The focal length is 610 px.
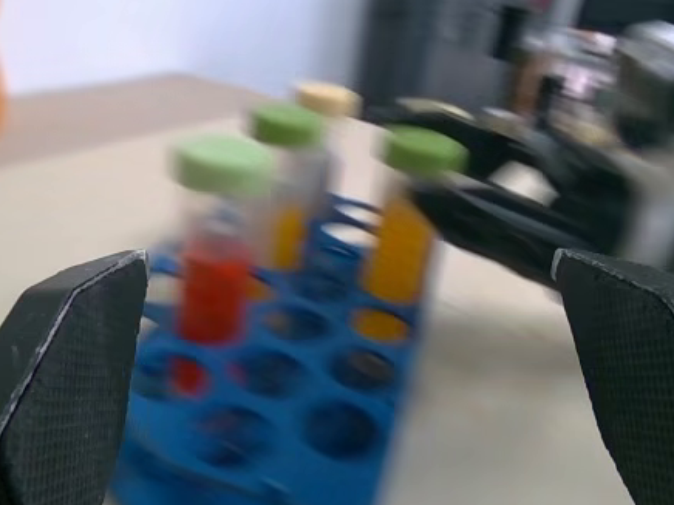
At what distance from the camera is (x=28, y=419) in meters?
0.060

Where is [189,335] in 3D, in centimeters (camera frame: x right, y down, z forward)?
(-5.7, 3.2, 23.2)

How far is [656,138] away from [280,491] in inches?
7.80

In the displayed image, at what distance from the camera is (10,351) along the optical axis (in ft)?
0.211

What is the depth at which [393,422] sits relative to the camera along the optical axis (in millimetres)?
211

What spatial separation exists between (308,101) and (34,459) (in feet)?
0.935

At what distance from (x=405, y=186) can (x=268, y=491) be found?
13.1 cm

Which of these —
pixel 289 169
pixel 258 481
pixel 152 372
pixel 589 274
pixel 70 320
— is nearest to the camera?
pixel 70 320

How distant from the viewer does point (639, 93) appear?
0.247 m

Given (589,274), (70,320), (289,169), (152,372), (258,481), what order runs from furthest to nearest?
(289,169) → (152,372) → (258,481) → (589,274) → (70,320)

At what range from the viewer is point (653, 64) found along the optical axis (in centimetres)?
24.2

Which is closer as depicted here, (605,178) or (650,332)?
(650,332)

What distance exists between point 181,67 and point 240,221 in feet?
2.341

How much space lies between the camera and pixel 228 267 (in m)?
0.223

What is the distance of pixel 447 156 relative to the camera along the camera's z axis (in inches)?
9.97

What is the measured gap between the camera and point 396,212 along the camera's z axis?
0.268m

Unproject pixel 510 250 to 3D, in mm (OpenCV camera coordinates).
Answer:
(65, -1, 236)

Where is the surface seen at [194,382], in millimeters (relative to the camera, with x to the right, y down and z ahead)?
(-53, 48, 222)

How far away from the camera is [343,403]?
21.7 centimetres

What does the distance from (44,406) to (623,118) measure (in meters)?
0.254

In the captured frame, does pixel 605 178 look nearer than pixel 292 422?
No

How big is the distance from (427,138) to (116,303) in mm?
200

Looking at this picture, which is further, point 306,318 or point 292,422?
point 306,318
